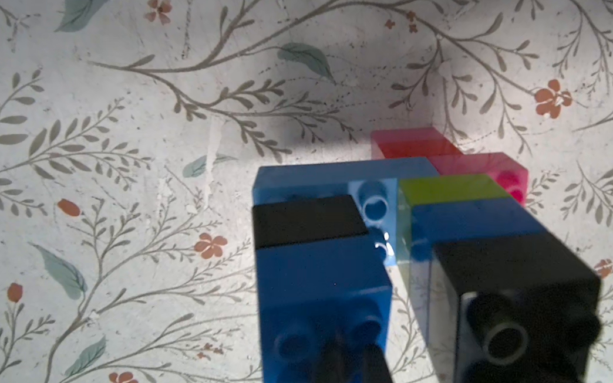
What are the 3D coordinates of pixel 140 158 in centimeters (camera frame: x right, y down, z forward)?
(-7.2, -1.5, 18.7)

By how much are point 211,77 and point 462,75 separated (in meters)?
0.114

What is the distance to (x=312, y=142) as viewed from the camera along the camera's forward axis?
185 mm

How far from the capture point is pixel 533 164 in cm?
18.9

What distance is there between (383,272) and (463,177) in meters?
0.051

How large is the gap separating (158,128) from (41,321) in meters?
0.109

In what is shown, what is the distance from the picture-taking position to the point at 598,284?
0.076 m

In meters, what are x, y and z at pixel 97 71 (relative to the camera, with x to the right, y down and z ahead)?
(-0.085, -0.048, 0.173)

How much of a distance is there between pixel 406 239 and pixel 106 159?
0.452ft

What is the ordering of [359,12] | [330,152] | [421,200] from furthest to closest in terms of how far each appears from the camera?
[330,152] > [359,12] > [421,200]

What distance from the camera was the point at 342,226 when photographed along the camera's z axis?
0.364 feet

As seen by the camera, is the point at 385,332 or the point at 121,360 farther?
the point at 121,360

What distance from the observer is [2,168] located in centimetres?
18.9

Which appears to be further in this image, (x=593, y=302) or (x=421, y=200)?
(x=421, y=200)

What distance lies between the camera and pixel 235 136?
0.183 meters

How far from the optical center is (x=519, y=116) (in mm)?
180

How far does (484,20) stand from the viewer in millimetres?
163

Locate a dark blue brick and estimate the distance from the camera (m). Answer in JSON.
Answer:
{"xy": [324, 295], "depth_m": 0.091}
